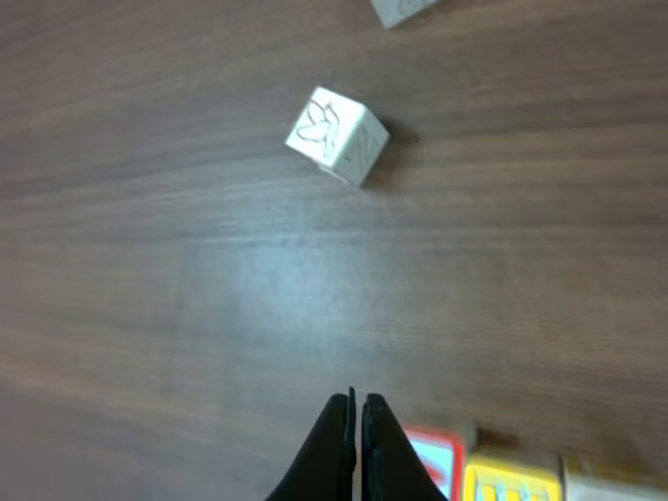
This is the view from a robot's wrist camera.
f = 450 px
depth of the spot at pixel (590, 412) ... 159 mm.
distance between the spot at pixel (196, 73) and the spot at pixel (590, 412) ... 276 mm.
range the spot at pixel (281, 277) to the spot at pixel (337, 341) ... 44 mm.
